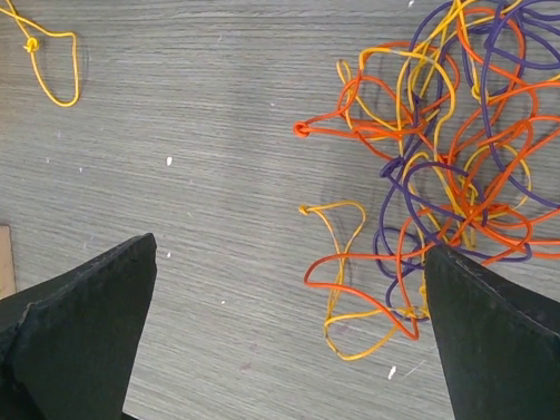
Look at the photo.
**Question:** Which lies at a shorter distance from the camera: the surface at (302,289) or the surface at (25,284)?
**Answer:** the surface at (302,289)

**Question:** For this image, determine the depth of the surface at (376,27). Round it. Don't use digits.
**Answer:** ten inches

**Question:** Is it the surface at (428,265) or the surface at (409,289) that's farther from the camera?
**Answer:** the surface at (409,289)

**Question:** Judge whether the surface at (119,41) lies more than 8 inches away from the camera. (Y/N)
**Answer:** Y

